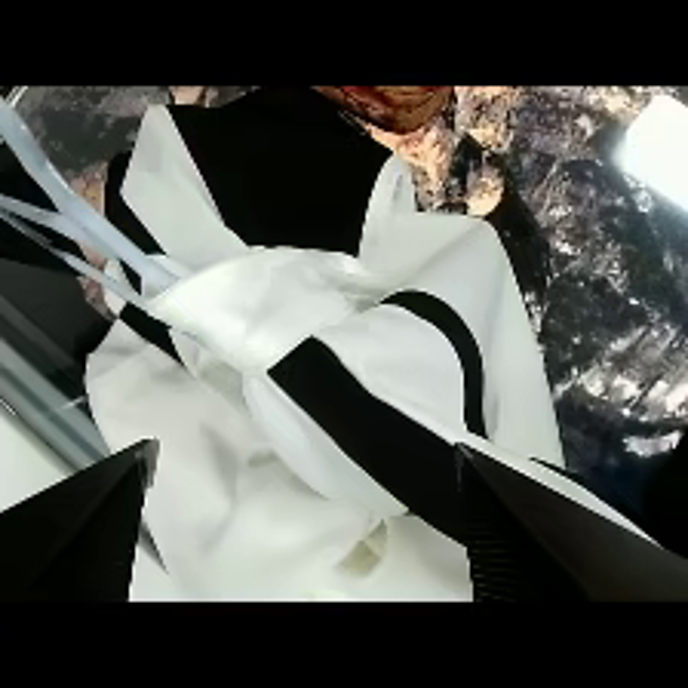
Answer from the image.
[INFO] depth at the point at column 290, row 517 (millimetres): 468
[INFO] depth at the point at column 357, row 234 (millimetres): 459
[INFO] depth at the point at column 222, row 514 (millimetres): 501
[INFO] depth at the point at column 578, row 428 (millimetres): 485
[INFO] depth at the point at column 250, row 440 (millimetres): 510
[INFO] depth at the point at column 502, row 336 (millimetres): 456
